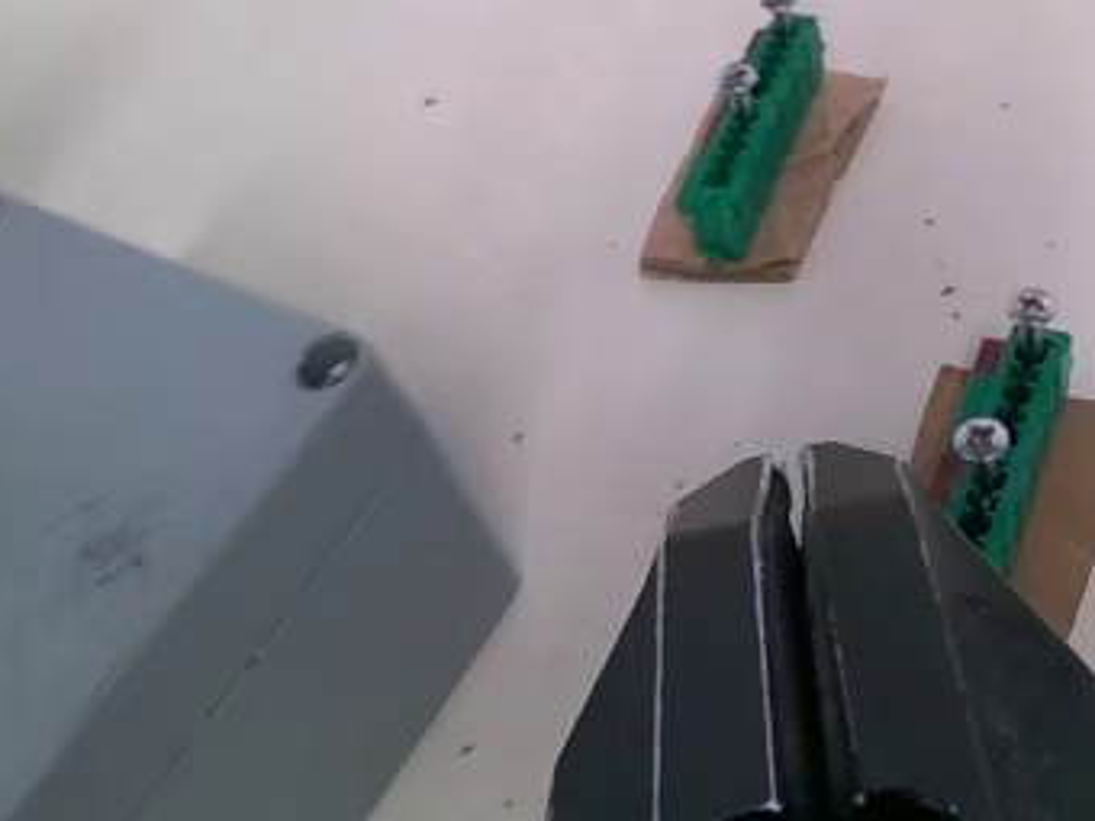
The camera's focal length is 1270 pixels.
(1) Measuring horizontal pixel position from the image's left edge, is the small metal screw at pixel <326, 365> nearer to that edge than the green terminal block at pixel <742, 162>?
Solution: Yes
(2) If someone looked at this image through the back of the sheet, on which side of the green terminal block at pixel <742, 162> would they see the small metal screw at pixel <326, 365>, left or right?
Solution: Right
